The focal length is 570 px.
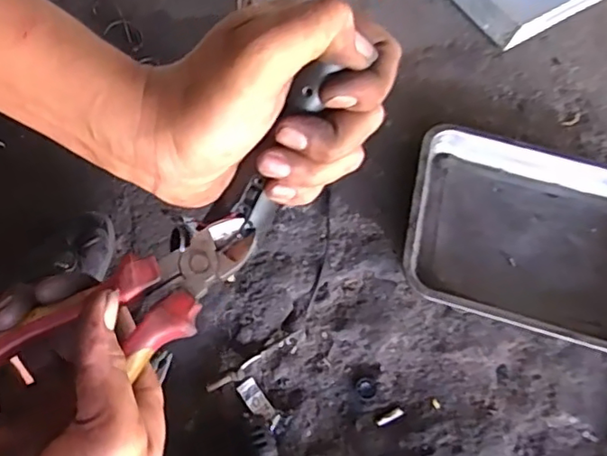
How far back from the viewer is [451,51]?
98.4 cm

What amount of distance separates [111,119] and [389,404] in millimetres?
610

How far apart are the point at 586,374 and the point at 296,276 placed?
37.5cm

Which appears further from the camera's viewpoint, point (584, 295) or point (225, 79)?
point (584, 295)

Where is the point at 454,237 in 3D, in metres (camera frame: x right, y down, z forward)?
(0.203, 0.010, 0.848)

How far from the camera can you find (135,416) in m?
0.244

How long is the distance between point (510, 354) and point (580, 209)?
24.3cm

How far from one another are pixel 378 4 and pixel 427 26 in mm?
90

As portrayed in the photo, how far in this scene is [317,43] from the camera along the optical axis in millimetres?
235

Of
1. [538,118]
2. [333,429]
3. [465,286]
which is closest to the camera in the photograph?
[333,429]

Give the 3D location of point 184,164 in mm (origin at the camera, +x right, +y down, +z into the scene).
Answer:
(-54, -28, 251)

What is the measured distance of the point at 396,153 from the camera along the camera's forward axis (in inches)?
34.99

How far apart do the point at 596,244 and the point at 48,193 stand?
2.536 ft

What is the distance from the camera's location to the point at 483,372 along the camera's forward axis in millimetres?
789

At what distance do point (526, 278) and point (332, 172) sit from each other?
62.9 centimetres

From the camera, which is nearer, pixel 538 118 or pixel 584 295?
pixel 584 295

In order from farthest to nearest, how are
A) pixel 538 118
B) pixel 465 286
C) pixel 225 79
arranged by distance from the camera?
pixel 538 118
pixel 465 286
pixel 225 79

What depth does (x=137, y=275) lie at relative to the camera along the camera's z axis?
27.7cm

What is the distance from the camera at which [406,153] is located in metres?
0.894

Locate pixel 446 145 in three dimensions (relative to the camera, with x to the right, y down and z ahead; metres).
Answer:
(0.201, -0.121, 0.875)

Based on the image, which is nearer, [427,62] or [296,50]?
[296,50]

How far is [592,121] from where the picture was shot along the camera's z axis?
96.1cm

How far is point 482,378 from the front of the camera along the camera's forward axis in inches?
30.94
